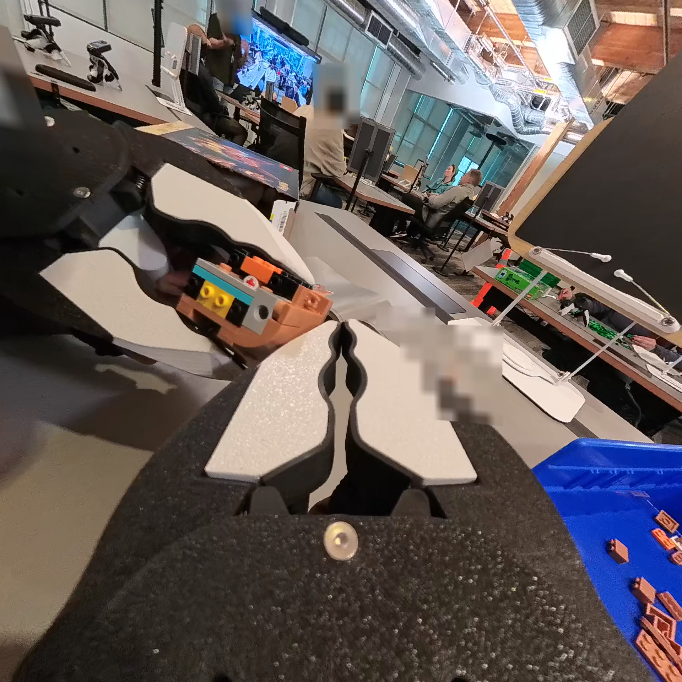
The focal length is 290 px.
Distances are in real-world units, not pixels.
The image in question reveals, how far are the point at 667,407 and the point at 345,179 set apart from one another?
8.334ft

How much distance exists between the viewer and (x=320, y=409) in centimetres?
8.1

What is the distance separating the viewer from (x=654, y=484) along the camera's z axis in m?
0.265

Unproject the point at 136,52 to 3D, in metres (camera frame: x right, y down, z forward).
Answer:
(-3.410, -4.828, 4.781)

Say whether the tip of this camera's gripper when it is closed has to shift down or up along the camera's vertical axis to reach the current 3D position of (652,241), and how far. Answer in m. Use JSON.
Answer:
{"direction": "up", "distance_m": 0.132}

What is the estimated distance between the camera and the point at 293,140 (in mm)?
2010

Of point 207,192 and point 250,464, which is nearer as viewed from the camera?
point 250,464

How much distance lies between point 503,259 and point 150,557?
370.5 centimetres

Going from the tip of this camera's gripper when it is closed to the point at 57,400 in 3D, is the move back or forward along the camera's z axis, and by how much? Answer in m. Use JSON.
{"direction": "forward", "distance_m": 0.034}

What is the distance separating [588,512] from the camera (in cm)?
26.9

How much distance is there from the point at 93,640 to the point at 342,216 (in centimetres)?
87.4

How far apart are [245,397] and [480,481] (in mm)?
64

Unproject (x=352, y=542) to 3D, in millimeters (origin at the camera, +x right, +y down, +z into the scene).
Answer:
(2, 36, 51)

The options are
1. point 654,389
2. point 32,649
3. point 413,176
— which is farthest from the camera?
point 413,176

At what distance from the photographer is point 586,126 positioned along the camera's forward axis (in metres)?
4.806

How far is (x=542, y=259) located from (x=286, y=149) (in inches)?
86.57

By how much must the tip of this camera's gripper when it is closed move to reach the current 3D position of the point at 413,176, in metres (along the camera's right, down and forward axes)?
(1.198, -2.699, 4.551)

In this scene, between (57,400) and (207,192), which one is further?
(57,400)

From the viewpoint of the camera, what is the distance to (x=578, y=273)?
1.425 feet

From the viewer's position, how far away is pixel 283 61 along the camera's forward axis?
15.906 ft

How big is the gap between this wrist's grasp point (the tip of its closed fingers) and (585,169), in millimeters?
561

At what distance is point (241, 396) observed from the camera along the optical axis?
84 mm

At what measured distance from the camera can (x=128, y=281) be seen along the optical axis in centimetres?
12.3

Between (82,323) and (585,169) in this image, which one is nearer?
(82,323)

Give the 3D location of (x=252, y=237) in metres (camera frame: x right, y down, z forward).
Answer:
(-0.043, -0.050, 0.138)

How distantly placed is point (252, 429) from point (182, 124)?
2.496 feet

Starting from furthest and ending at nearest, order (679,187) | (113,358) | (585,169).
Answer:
(585,169), (679,187), (113,358)
